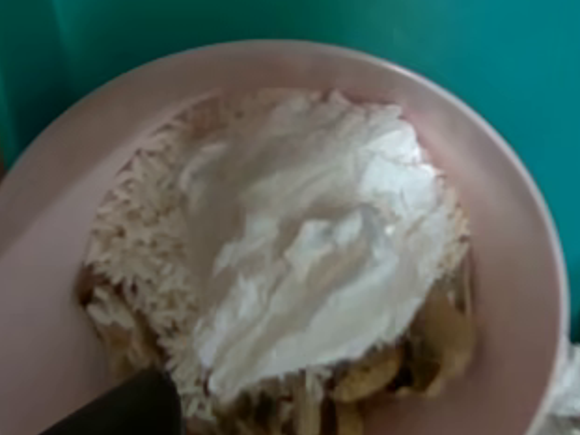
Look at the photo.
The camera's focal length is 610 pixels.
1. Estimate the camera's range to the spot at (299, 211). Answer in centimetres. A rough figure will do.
14cm.
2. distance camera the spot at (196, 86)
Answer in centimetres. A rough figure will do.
13cm.
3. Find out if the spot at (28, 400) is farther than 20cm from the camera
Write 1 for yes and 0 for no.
0
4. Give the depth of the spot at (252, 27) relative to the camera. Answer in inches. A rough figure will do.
6in.
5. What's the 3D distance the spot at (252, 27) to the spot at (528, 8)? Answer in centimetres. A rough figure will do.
7cm.
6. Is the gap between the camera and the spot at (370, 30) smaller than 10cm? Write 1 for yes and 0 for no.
0
